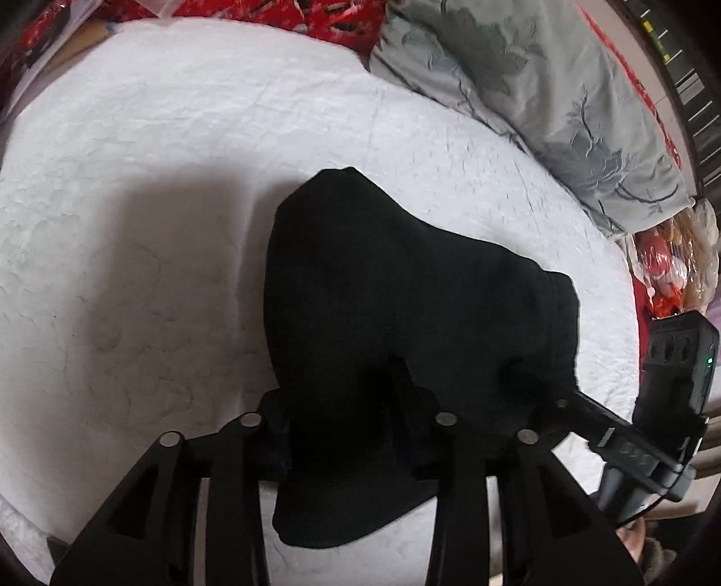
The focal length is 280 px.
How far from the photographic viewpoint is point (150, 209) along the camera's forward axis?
116 millimetres

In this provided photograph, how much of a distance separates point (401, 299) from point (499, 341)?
67mm

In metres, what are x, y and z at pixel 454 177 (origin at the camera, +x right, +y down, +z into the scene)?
(0.088, -0.099, 0.206)

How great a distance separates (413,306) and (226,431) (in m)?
0.100

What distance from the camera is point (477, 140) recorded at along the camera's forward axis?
0.253 meters

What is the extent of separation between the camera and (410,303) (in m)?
0.133

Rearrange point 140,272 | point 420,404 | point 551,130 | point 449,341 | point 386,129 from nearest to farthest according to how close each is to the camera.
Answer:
point 420,404 → point 140,272 → point 449,341 → point 386,129 → point 551,130

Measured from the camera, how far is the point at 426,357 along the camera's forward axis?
0.132 meters

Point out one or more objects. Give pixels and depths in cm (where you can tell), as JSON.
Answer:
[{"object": "black pants", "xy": [406, 307], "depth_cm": 13.1}, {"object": "grey floral pillow", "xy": [541, 90]}, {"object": "white quilted bed", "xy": [158, 180], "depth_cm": 12.3}]

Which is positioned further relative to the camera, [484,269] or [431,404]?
[484,269]

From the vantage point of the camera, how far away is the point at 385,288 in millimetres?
127

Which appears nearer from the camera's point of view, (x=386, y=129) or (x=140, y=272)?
(x=140, y=272)

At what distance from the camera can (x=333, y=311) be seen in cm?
11.7

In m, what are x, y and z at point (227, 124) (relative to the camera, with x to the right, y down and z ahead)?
(-0.085, -0.119, 0.151)

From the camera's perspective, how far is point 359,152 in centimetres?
17.8

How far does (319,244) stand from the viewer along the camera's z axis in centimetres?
12.1

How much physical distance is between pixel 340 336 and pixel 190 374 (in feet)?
0.227

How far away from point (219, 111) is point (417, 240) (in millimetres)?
168
